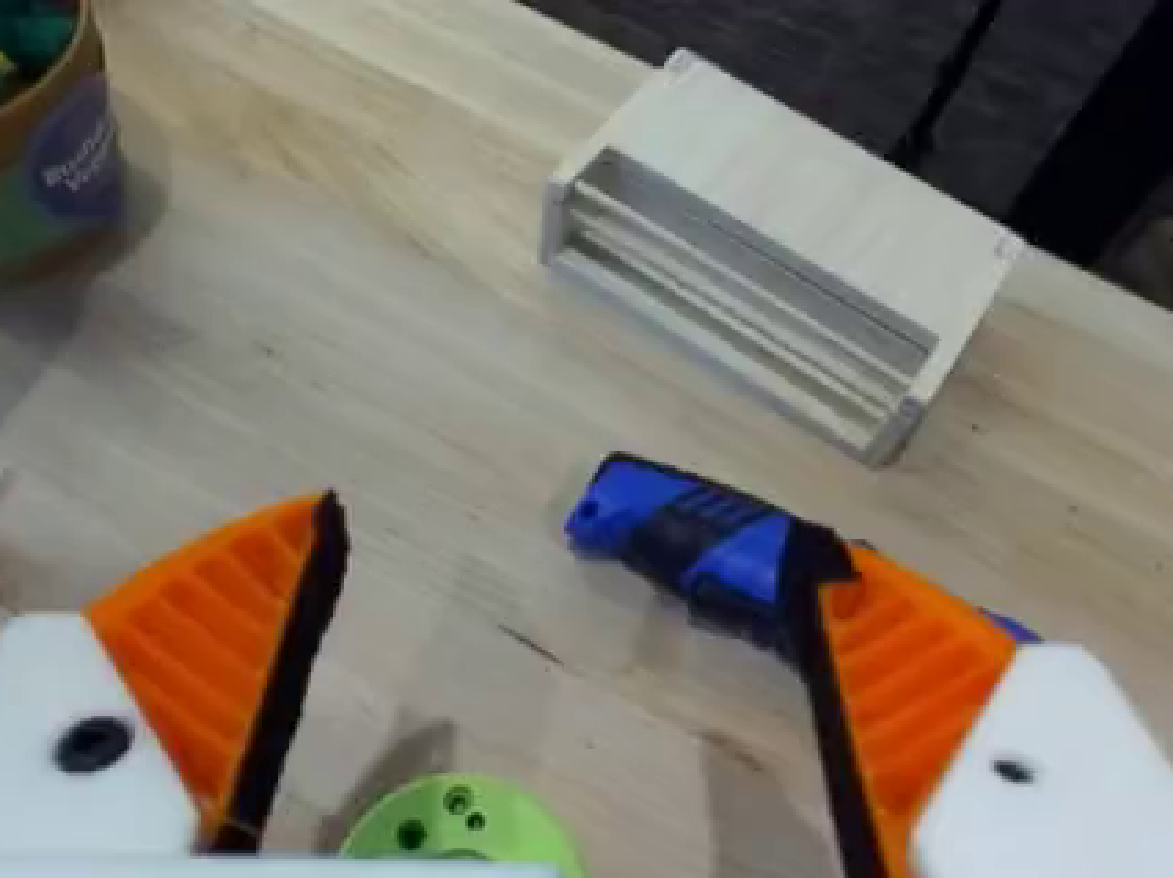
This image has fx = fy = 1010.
the pale wooden block size along longest axis (m): 0.18
the pale wooden block measured width (m): 0.12
lens-to-blue screwdriver distance (m): 0.38
